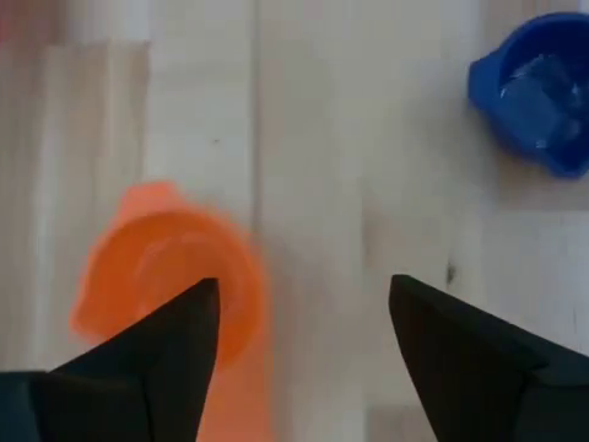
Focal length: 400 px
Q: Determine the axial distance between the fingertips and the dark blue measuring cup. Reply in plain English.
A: The dark blue measuring cup lies ahead of the gripper tips, along the gripper axis, by 61 millimeters.
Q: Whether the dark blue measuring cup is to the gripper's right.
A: yep
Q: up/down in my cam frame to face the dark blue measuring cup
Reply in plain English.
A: To be aimed dead at the dark blue measuring cup, I should move in my camera view up.
